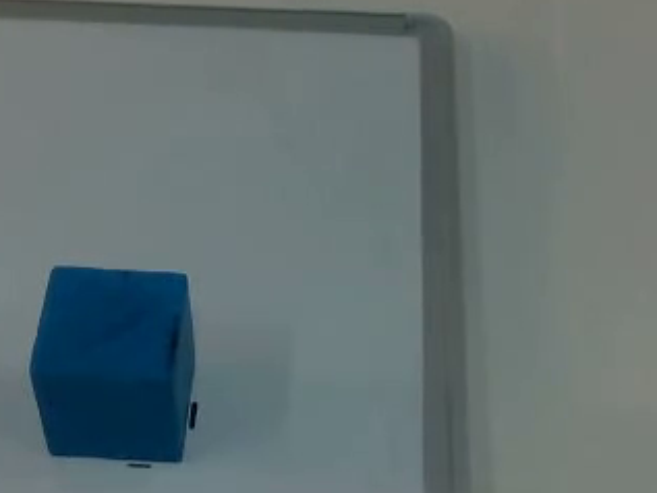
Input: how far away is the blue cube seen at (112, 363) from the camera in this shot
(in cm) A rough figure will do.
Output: 42 centimeters
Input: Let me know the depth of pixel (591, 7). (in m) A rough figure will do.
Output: 0.67 meters
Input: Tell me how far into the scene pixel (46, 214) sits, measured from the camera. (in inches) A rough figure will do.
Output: 22 inches
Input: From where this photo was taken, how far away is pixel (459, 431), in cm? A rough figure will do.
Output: 47 centimeters
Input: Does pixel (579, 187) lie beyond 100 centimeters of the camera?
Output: no
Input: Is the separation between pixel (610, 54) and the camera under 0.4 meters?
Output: no
